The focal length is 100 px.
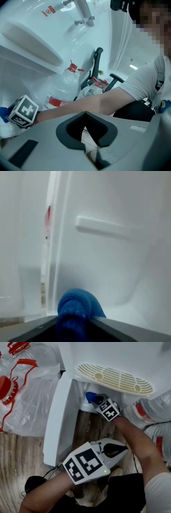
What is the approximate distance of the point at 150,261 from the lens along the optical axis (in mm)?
153

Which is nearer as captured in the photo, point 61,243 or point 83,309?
point 83,309

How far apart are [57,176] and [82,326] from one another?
0.139 metres

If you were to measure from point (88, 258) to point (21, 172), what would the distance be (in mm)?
127

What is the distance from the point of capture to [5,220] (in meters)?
0.101

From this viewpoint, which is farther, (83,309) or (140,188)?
(140,188)

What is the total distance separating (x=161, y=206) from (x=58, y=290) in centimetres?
19.4

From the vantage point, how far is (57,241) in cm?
10.9

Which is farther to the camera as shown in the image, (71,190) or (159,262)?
(159,262)

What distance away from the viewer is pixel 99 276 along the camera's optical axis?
0.143 metres

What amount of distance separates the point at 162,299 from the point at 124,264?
0.257 feet

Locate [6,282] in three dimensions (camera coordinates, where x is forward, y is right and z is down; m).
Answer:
(0.127, -0.117, 0.038)

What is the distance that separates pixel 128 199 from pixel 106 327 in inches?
5.45

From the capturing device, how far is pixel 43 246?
0.122m

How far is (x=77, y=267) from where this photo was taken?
0.419 ft

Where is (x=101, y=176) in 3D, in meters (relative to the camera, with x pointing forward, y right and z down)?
(0.097, 0.018, -0.086)

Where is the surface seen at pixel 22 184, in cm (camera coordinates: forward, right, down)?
(9.1, -6.7, -8.1)

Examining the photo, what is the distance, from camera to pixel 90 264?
131 millimetres

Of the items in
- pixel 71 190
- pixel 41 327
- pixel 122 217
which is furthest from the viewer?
pixel 122 217

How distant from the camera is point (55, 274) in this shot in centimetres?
12.4

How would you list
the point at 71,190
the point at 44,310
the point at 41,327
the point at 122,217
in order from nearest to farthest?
the point at 41,327 → the point at 71,190 → the point at 122,217 → the point at 44,310

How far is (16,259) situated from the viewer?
12.1 centimetres

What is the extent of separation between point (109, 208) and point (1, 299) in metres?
0.206
